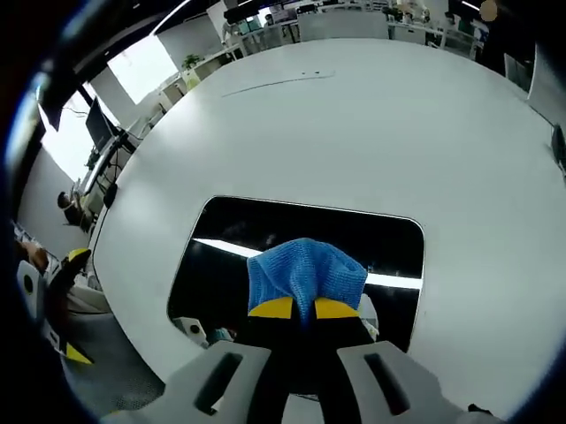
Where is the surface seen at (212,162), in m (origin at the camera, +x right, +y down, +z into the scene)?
(-0.119, -0.078, 0.252)

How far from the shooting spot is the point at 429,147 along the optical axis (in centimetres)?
16.2

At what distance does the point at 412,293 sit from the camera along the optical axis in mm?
105

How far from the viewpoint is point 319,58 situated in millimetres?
397

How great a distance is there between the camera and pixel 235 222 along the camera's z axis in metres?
0.181

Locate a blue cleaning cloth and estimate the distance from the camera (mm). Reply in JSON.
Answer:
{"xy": [306, 271], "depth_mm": 101}

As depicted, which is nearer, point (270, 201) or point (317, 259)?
point (317, 259)

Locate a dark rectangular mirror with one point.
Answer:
(265, 230)

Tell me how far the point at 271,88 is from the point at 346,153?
0.279 meters

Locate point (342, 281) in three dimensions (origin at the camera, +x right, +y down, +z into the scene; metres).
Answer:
(0.030, 0.039, 0.102)

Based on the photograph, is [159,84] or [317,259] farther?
[159,84]

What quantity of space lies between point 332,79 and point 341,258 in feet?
1.163

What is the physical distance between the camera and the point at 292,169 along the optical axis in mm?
198

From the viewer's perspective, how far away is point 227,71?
0.644m

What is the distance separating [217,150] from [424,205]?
286 mm

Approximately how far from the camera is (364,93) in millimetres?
244

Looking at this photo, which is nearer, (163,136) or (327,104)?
(327,104)

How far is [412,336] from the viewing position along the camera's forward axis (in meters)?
0.092

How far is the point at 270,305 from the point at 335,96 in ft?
1.000
